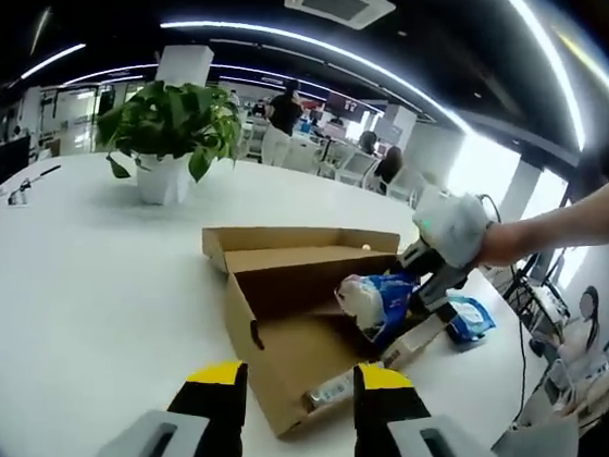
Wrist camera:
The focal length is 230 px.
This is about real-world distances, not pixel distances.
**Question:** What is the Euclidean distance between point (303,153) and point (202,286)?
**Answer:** approximately 2.93m

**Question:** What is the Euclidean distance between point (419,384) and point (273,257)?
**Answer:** approximately 0.28m

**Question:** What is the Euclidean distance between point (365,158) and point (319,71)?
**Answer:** approximately 3.78m

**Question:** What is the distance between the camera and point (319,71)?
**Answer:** approximately 4.66m

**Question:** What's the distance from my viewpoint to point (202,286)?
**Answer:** approximately 0.30m

